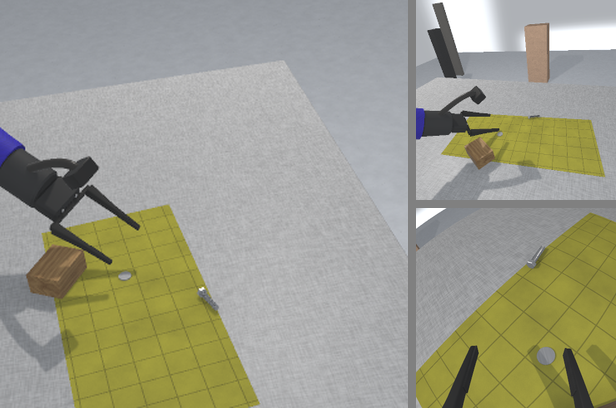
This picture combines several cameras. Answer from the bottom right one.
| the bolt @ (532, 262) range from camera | 0.212 m. |
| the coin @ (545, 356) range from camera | 0.156 m. |
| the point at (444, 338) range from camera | 0.196 m. |
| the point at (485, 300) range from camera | 0.212 m. |
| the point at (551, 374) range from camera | 0.147 m. |
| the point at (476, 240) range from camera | 0.295 m. |
